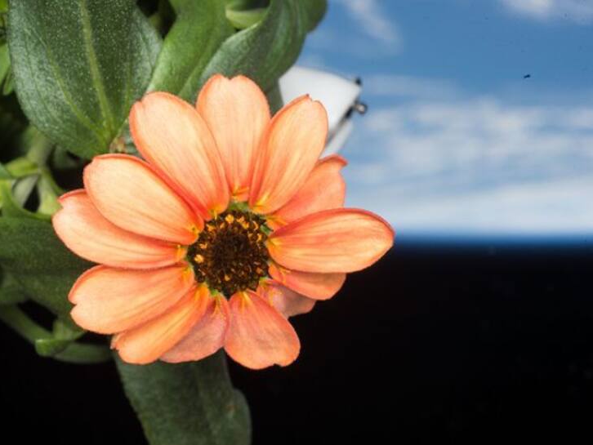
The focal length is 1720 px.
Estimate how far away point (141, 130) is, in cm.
29.3
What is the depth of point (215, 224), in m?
0.30
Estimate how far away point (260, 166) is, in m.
0.30
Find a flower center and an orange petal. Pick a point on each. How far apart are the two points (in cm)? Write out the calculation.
Flower center: pixel (231, 252), depth ≈ 30.1 cm
Orange petal: pixel (107, 237), depth ≈ 29.4 cm
Difference in the image plane ≈ 2.1 cm
Depth difference = 30.1 − 29.4 = 0.7 cm
Distance = √(difference in the image plane² + depth difference²) = √(2.1² + 0.7²) = 2.2 cm
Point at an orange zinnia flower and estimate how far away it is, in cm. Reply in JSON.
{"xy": [214, 229], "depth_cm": 30.3}
